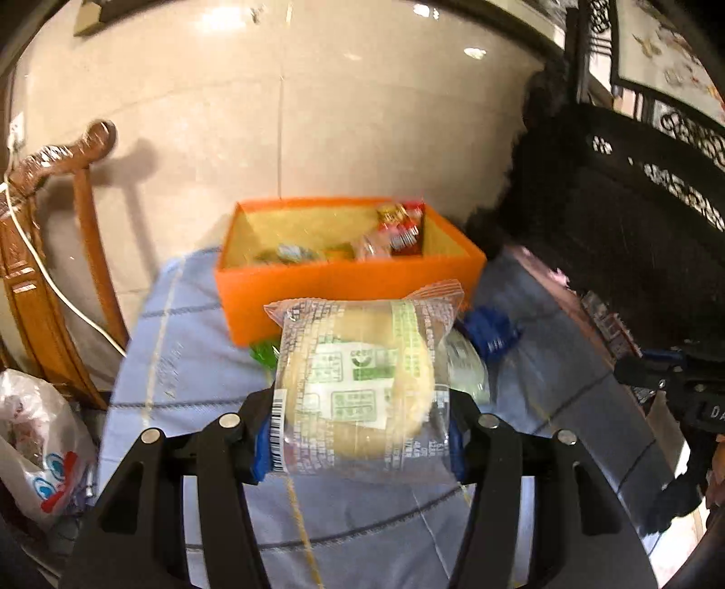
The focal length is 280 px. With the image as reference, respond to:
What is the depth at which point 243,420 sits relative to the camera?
73 mm

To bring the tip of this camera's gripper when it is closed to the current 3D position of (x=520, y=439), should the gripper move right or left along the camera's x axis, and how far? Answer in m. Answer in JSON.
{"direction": "right", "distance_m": 0.047}

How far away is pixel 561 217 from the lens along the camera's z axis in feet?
1.572

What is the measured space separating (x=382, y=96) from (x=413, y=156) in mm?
135

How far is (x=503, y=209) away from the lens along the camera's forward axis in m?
0.507

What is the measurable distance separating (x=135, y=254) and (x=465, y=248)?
24.78 inches

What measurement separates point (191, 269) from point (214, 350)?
21.3 cm

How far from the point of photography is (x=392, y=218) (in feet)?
1.552

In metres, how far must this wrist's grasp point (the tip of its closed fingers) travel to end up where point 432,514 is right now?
0.188

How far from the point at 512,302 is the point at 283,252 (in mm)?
407

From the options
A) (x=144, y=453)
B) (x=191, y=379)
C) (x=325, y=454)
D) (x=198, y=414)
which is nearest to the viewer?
(x=144, y=453)

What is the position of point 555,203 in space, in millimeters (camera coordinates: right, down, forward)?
(443, -214, 489)

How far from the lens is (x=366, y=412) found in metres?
0.079

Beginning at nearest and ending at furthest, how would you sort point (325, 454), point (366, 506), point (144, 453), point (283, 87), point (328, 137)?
point (144, 453), point (325, 454), point (366, 506), point (283, 87), point (328, 137)

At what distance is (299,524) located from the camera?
178 mm

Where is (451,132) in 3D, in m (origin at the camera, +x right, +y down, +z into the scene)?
(0.187, -0.332, 0.467)

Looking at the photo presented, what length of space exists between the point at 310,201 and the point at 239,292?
0.781 ft

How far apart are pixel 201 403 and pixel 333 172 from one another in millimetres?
427

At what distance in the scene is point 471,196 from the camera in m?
0.575

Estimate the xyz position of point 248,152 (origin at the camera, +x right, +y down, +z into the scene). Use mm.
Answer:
(-188, -252, 408)

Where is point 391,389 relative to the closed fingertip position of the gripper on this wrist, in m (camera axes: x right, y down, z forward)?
(0.010, -0.007, -0.048)

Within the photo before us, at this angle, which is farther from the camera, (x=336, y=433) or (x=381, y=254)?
(x=381, y=254)

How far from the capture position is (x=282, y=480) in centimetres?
21.0

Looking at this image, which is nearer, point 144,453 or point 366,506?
point 144,453

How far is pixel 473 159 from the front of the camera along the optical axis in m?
0.515

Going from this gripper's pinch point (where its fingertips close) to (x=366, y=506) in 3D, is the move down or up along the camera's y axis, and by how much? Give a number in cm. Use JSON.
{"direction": "down", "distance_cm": 15.1}

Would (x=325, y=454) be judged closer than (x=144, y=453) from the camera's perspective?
No
